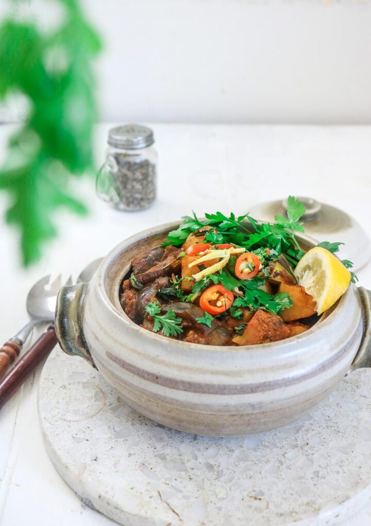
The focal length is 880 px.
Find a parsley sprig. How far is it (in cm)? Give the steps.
Location: (248, 231)
Endpoints: (169, 232), (302, 231)
Apparent span = √((302 − 169)² + (232 − 231)²) = 133 px
Physical span ≈ 11.1 cm
Distance = focal length × physical span / apparent span = 880 × 11.1 / 133 = 73.4 cm
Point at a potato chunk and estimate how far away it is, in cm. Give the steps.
Location: (263, 330)
Endpoints: (233, 338), (284, 323)
Apparent span = √((284 − 233)² + (338 − 323)²) = 53 px
Physical span ≈ 3.8 cm
Distance = focal length × physical span / apparent span = 880 × 3.8 / 53 = 63.1 cm
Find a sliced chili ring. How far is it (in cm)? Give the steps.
Location: (216, 299)
Endpoints: (200, 305), (233, 294)
Apparent span = √((233 − 200)² + (305 − 294)²) = 35 px
Physical span ≈ 2.6 cm
Distance = focal length × physical span / apparent span = 880 × 2.6 / 35 = 65.4 cm
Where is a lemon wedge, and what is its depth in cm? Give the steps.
Location: (322, 277)
Endpoints: (310, 248), (333, 304)
Apparent span = √((333 − 310)² + (304 − 248)²) = 61 px
Physical span ≈ 4.5 cm
Distance = focal length × physical span / apparent span = 880 × 4.5 / 61 = 64.9 cm
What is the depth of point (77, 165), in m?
0.369
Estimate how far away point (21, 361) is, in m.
0.744
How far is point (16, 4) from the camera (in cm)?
36.5
